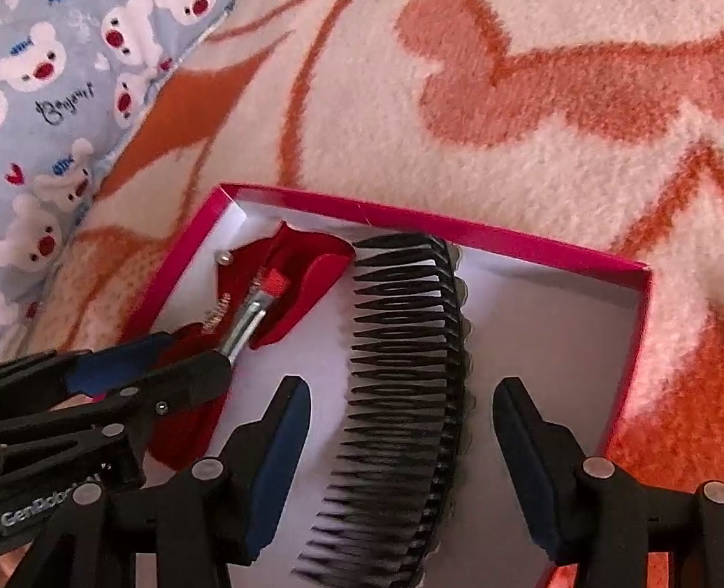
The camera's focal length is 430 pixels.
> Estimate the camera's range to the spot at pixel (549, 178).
Approximately 0.170 m.
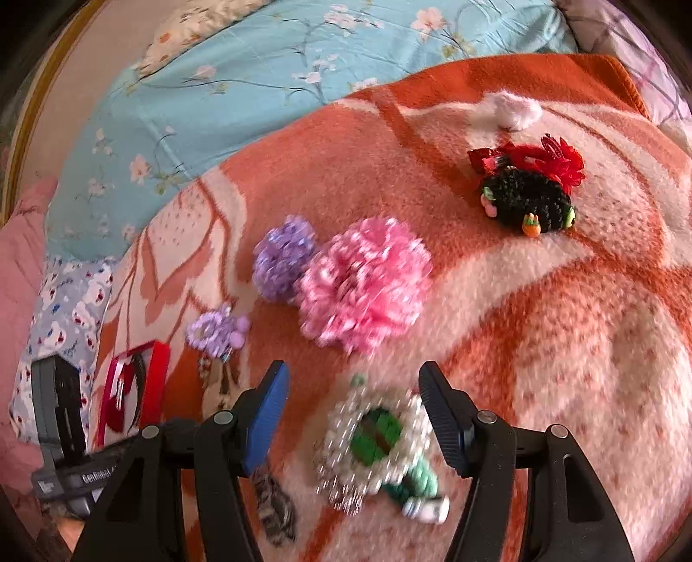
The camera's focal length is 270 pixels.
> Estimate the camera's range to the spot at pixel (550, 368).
Approximately 0.109 m.
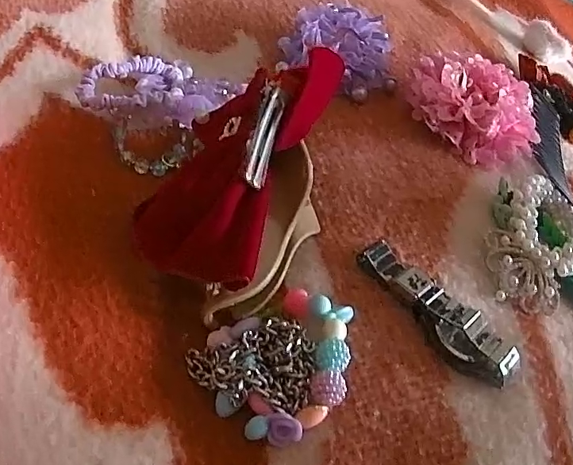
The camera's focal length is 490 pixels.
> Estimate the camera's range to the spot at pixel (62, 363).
Approximately 0.163 m.
